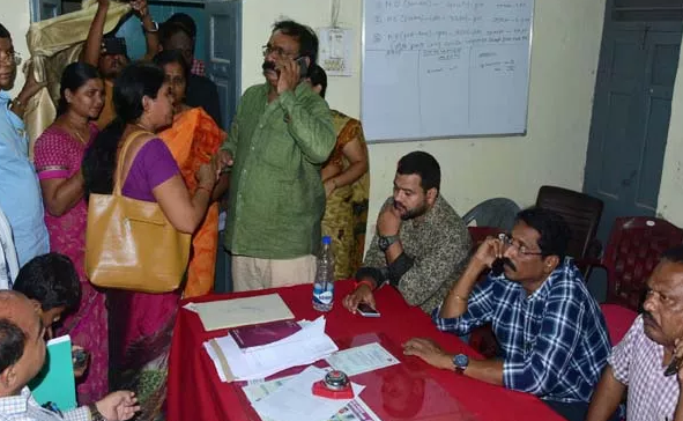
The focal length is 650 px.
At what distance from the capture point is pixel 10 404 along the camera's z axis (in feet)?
4.71

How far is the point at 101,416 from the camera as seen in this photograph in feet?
6.28

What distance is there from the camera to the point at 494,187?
5.00m

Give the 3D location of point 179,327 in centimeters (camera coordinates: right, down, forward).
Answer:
(-58, 42, 231)

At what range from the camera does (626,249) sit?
3.69m

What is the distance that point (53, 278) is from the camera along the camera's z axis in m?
2.33

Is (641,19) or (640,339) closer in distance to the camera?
(640,339)

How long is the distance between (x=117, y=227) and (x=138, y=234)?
77 millimetres

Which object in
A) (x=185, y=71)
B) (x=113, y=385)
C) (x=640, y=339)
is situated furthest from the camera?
(x=185, y=71)

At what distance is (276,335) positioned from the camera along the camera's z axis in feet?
6.91

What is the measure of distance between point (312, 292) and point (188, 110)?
1154mm

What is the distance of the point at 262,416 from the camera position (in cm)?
167

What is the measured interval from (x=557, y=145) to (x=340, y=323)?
3.41 metres

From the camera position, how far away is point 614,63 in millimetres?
4817

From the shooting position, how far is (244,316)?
7.53ft

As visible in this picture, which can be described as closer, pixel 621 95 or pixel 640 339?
pixel 640 339

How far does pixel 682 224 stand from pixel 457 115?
163 cm

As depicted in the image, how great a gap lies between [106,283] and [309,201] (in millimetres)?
960

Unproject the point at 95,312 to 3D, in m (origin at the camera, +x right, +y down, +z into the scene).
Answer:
(-1.05, 0.43, 2.76)

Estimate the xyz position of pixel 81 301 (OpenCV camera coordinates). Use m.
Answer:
(-1.08, 0.38, 2.69)

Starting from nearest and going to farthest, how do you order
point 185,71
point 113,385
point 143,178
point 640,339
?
point 640,339
point 143,178
point 113,385
point 185,71

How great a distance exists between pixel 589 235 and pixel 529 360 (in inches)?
88.9

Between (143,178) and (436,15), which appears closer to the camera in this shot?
(143,178)
